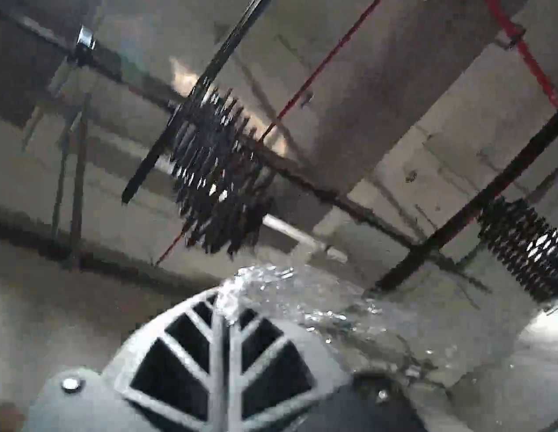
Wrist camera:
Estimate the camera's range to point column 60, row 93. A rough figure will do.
Seen from the camera, point column 60, row 93 lies at a depth of 3.0 m.
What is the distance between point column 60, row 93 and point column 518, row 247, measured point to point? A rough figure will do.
As the crow flies, point column 60, row 93 to point column 518, row 247 is 3.2 m.
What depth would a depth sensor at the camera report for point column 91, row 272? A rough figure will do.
From the viewpoint of this photo, point column 91, row 272 is 2.2 m away.
